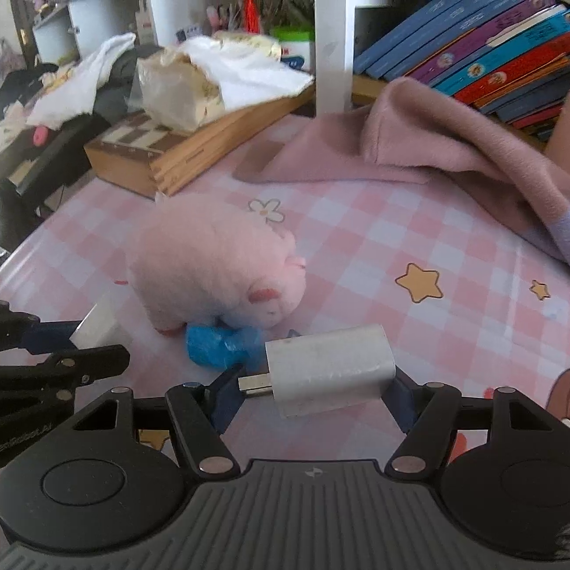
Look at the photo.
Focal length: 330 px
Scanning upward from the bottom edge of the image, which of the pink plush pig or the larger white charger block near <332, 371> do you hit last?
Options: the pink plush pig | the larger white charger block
the pink plush pig
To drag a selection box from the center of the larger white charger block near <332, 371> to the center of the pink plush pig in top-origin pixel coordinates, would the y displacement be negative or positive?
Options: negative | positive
negative
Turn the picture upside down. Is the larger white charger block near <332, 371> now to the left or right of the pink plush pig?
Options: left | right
left
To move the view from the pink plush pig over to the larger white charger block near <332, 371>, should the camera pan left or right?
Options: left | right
right
